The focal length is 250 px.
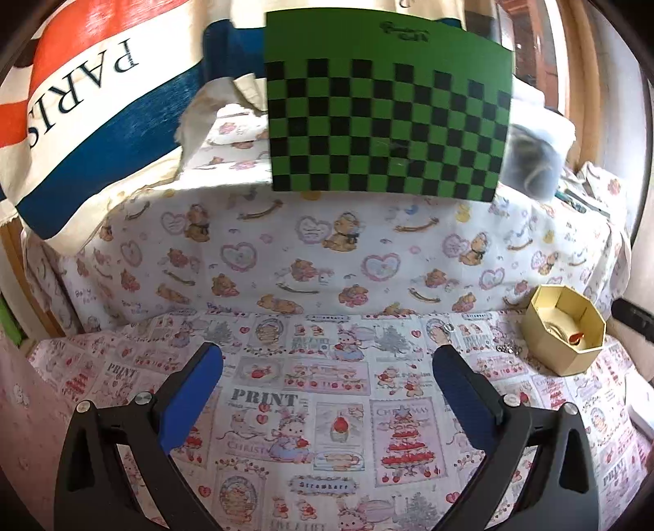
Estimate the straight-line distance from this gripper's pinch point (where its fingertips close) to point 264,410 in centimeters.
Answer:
9.6

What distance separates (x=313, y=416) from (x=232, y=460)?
73 millimetres

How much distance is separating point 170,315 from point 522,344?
424mm

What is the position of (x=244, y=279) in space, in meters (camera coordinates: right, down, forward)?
(-0.080, 0.006, 0.240)

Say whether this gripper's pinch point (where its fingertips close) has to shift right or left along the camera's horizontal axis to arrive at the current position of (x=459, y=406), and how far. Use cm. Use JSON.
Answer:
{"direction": "right", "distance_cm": 5.0}

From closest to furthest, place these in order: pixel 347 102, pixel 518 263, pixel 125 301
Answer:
pixel 347 102 → pixel 518 263 → pixel 125 301

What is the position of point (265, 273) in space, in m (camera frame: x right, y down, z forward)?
(-0.057, 0.001, 0.235)

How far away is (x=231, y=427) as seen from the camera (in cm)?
15.6

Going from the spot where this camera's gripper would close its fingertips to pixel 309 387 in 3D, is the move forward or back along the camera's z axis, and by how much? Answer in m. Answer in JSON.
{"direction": "forward", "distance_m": 0.061}

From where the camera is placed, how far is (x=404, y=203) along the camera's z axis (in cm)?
19.3

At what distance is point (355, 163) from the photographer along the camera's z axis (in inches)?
6.13

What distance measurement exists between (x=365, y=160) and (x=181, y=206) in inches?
6.43

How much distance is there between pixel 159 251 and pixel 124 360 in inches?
5.32

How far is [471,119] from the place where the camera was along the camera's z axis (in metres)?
0.13

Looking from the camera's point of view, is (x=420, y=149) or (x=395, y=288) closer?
(x=420, y=149)

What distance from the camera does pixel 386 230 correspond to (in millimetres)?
210

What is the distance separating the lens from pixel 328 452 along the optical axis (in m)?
0.15

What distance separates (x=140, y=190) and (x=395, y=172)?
0.788 feet

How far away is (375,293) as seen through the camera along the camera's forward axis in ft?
0.82

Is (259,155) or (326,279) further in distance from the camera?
(259,155)

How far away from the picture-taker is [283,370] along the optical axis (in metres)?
0.20

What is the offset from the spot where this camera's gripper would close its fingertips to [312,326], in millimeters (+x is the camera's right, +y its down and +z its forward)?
(-13, 19, 120)

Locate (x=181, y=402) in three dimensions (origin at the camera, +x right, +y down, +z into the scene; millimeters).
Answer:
(-49, 44, 66)

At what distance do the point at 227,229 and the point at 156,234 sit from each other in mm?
82

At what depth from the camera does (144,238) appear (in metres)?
0.21

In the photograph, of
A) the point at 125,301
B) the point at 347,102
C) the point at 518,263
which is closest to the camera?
the point at 347,102
